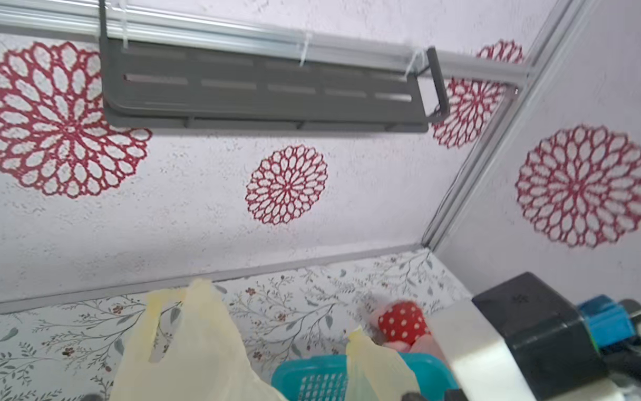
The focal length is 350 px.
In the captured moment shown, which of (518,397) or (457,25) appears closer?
(518,397)

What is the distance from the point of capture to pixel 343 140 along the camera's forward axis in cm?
66.9

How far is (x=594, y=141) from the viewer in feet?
2.398

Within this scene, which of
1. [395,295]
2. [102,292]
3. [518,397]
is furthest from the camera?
[395,295]

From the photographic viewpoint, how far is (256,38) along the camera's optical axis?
0.452 meters

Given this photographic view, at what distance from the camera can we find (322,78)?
0.511 metres

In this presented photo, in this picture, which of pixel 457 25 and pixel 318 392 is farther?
pixel 457 25

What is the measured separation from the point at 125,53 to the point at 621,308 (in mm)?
419

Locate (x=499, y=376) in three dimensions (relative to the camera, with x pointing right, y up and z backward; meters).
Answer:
(0.058, -0.056, -0.130)

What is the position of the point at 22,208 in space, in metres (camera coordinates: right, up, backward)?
(-0.419, -0.010, -0.437)

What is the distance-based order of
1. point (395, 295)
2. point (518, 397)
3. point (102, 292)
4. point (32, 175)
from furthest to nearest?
1. point (395, 295)
2. point (102, 292)
3. point (32, 175)
4. point (518, 397)

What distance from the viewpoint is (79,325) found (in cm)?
48.8

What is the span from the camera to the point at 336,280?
2.430 ft

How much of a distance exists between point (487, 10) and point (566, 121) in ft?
0.870

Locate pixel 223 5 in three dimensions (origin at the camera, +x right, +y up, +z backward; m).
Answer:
(-0.122, 0.224, -0.428)

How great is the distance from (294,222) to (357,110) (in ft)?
0.927

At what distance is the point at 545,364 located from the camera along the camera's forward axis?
0.127 meters

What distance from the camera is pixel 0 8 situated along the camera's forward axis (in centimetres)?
31.0

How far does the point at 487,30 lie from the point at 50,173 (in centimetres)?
73.2

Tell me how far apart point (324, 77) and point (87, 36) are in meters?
0.303

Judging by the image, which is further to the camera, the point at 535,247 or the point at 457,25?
the point at 535,247

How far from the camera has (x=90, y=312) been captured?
1.670ft

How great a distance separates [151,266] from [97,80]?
323 millimetres
